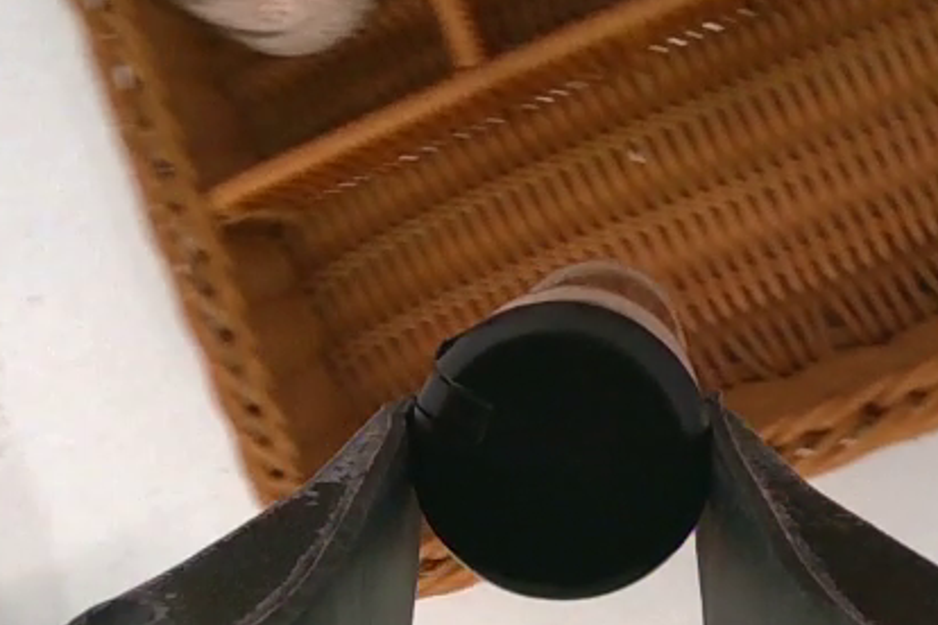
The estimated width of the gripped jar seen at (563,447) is 4.0 cm.
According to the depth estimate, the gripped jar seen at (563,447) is 12.9 cm from the camera.
